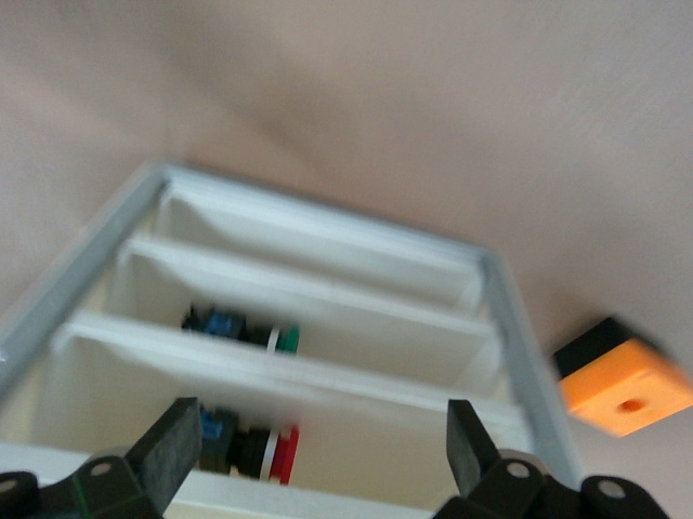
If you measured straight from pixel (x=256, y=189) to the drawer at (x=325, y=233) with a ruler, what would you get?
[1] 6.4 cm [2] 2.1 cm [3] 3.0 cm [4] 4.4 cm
[1] 6.4 cm

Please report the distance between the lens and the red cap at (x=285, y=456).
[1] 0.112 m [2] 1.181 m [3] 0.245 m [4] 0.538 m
[3] 0.245 m

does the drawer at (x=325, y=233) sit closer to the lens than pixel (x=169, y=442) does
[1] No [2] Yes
[1] No

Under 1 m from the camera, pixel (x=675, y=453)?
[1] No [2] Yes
[2] Yes

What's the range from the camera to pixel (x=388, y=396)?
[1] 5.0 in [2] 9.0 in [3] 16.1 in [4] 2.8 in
[2] 9.0 in

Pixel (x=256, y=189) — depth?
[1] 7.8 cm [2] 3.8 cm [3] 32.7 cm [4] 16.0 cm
[3] 32.7 cm

